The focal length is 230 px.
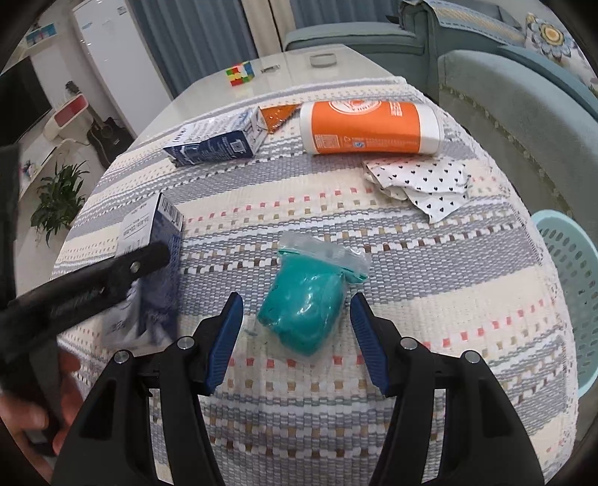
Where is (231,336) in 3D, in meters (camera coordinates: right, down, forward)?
(-0.028, 0.039, 0.089)

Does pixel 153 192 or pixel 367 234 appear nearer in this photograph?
pixel 367 234

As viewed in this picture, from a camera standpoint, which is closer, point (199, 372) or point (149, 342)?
point (199, 372)

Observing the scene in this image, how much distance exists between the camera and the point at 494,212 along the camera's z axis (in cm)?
13.3

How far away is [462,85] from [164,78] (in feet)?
6.76

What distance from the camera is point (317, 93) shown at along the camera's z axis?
1.057 feet

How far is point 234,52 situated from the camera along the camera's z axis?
1424mm

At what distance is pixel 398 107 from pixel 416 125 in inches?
0.94

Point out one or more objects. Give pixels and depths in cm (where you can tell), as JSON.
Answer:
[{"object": "cloth", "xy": [430, 269], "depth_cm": 12.5}, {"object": "orange canister", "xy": [370, 127], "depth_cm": 15.0}, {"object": "teal bag", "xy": [307, 310], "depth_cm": 10.1}, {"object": "bench", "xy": [284, 71], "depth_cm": 47.3}, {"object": "basket", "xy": [568, 277]}, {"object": "spotted wrapper", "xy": [422, 183], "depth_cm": 14.4}]

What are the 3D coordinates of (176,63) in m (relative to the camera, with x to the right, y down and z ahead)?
(-1.102, -1.622, 1.377)

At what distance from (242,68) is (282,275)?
1.927 ft

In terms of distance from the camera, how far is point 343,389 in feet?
0.33

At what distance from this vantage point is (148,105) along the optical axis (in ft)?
4.40

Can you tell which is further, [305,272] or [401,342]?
[305,272]

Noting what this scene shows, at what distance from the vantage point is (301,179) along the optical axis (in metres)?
0.20

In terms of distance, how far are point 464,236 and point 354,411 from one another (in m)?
0.13

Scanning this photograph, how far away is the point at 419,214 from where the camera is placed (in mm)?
149

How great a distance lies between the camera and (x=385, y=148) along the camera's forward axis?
0.16 meters
